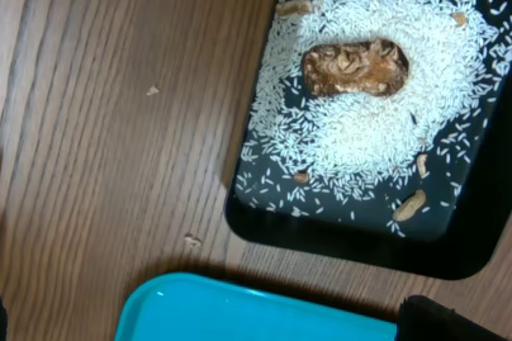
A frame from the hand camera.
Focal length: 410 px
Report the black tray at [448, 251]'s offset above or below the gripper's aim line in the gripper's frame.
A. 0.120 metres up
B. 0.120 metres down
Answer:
B.
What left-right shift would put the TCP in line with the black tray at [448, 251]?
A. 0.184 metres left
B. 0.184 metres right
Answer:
B.
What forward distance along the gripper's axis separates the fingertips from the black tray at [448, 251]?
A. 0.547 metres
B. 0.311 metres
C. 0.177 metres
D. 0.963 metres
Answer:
C.
